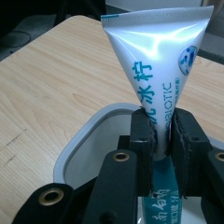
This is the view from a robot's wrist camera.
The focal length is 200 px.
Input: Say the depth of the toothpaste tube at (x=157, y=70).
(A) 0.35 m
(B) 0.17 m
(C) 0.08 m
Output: C
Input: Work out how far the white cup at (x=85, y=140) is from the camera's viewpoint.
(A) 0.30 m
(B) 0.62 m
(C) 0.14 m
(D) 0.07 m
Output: C
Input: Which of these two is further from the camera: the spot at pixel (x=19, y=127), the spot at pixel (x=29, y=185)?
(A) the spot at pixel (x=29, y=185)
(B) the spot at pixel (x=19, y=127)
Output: B
